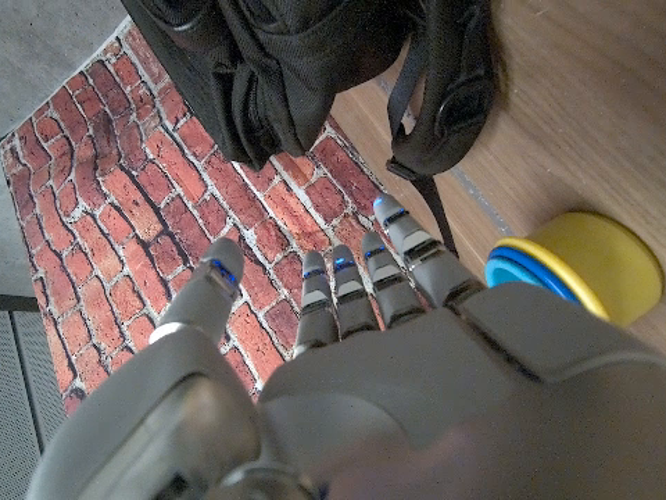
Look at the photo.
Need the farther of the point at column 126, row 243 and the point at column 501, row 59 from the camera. The point at column 126, row 243, I'd say.
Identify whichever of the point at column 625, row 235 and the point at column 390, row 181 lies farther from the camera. The point at column 390, row 181 is more distant.
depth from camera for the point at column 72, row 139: About 843 mm from the camera.
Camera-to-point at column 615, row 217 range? 191 mm from the camera.
